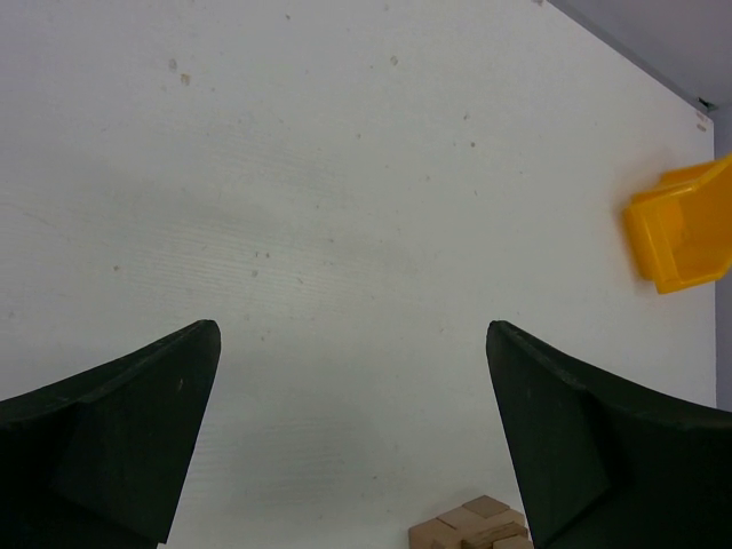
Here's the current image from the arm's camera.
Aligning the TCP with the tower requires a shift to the right.
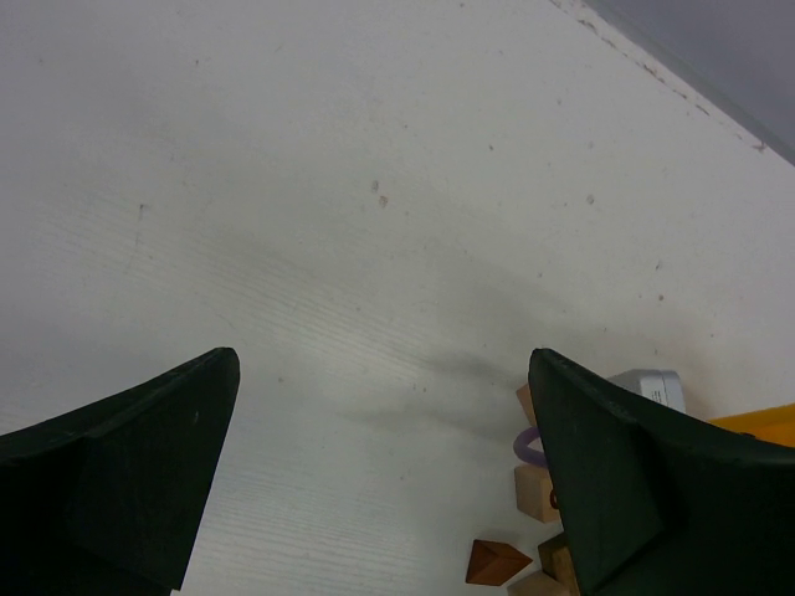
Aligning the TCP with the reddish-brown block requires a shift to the right.
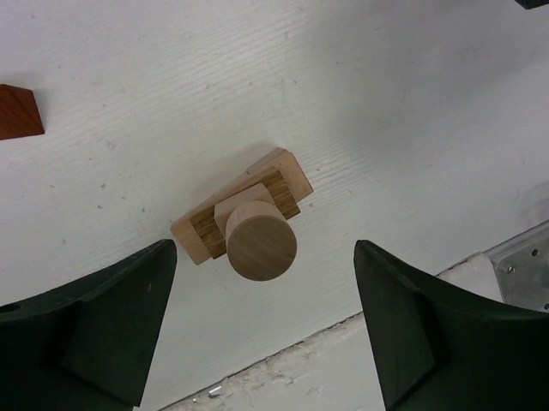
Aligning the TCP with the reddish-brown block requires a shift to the left.
